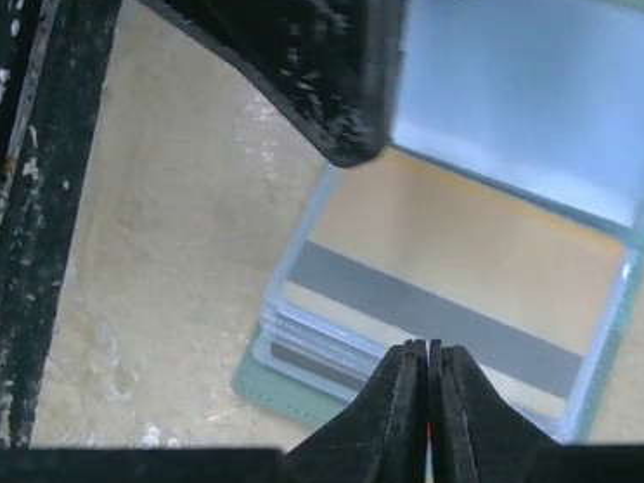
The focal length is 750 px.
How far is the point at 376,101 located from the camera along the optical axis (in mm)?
133

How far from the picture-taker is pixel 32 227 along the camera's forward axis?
0.268m

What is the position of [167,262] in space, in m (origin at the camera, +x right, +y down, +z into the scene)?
(-0.049, 0.006, 0.254)

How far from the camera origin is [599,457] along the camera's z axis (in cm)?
3.3

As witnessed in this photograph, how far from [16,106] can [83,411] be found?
0.106m

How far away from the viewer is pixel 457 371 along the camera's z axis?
0.391 feet

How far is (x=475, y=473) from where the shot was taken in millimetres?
77

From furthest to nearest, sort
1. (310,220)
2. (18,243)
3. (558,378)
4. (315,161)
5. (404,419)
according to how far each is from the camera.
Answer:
(18,243) > (315,161) > (310,220) > (558,378) > (404,419)

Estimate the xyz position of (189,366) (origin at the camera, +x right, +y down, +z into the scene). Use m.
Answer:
(-0.040, 0.039, 0.247)

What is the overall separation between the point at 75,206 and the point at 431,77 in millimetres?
127

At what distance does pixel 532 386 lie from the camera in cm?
20.2

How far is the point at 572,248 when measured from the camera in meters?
0.207

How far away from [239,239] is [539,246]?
0.315ft

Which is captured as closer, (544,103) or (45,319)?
(544,103)

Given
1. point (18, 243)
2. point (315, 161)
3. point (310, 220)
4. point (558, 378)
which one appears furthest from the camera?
point (18, 243)

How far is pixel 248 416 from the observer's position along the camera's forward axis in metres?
0.241

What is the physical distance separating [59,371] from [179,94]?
97 millimetres

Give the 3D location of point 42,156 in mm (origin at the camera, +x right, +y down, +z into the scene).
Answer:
(-93, -29, 270)

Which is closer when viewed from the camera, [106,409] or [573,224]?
[573,224]

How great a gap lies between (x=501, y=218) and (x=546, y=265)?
0.062ft

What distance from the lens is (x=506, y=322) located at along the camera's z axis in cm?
20.7

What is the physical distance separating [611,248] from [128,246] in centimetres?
15.3

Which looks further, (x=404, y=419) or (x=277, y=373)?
(x=277, y=373)
